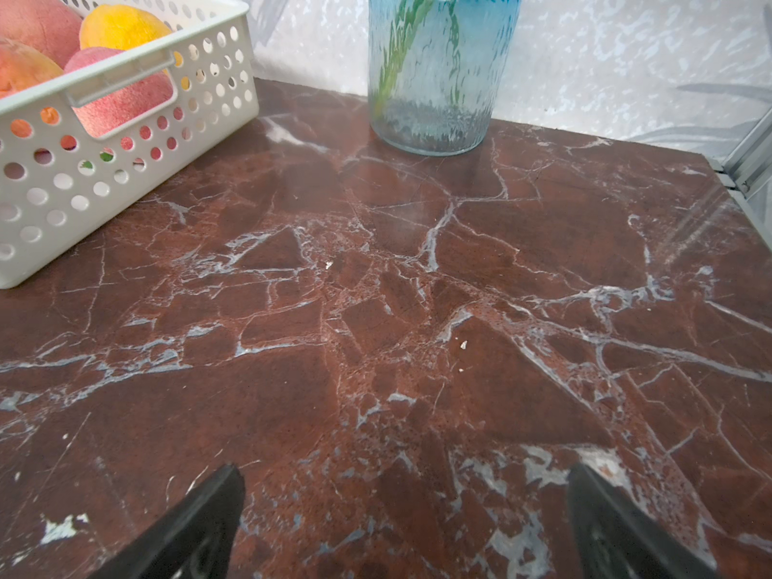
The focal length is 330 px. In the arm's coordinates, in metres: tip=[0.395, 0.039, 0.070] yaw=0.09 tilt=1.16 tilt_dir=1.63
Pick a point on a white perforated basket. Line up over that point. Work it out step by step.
White perforated basket: at (53, 198)
Where the gripper would land: (393, 512)
Gap right in the image: about -0.209 m
Gap up in the image: about 0.142 m
Image right, in the arm's axes = (cos(yaw), sin(yaw)) = (cos(0.09), sin(0.09)) = (0.996, 0.090)
Image up, in the arm's axes = (-sin(yaw), cos(yaw)) = (-0.090, 0.996)
Move = gap right * image right + gap up * image up = -0.209 * (0.996, 0.090) + 0.142 * (-0.090, 0.996) = (-0.221, 0.123) m
Target = tip + move = (0.395, 0.039) + (-0.221, 0.123) = (0.174, 0.162) m
Distance to move = sqrt((-0.221)^2 + 0.123^2) = 0.253 m
Lined up to begin with (within 0.02 m)? 0.253 >= 0.02, so no
